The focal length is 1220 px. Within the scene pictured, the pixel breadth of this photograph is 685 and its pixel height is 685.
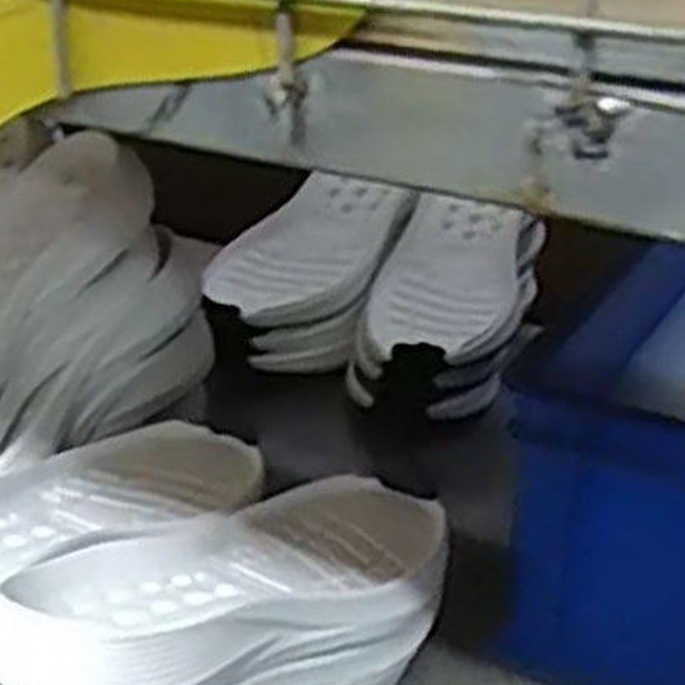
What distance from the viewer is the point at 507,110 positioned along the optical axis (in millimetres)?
254

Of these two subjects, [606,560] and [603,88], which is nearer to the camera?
[603,88]

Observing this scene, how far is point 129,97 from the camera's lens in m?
0.296

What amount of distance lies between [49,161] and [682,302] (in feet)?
1.255

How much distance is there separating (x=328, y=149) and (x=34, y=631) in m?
0.275

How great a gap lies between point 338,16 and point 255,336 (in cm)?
63.4

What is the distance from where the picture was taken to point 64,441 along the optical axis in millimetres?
700

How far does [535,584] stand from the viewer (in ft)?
2.064

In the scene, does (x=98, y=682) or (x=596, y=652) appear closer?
(x=98, y=682)

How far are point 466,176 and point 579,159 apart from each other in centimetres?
2.5

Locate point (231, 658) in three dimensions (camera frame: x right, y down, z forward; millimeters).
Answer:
(-46, 132, 503)

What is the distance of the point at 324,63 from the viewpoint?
0.270 metres

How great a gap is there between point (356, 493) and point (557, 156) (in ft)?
1.481

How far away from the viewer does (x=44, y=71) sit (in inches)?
12.19

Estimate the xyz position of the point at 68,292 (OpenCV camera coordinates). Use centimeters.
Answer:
(-16.2, -3.0, 71.0)

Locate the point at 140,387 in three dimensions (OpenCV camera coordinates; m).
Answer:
(-0.129, 0.029, 0.771)

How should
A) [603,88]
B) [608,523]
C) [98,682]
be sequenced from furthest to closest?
[608,523] → [98,682] → [603,88]

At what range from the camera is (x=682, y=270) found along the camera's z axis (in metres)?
0.704

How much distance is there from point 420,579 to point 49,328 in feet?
0.876

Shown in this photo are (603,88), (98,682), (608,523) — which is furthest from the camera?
(608,523)

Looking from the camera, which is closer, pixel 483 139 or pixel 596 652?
pixel 483 139

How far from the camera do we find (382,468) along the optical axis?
0.843 metres

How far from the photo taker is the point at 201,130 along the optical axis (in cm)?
29.5
